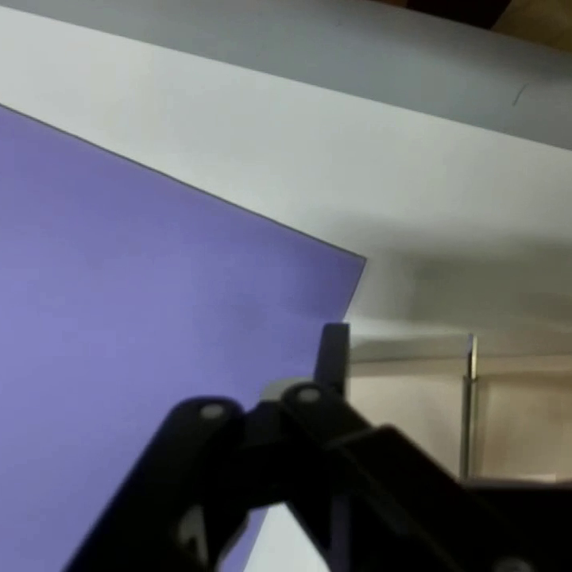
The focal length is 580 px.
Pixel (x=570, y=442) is 31 mm above the work surface.
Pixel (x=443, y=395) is 30 mm above the work surface.
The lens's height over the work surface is 209 mm.
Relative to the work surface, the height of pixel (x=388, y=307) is 0 mm.
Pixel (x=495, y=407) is 31 mm above the work surface.
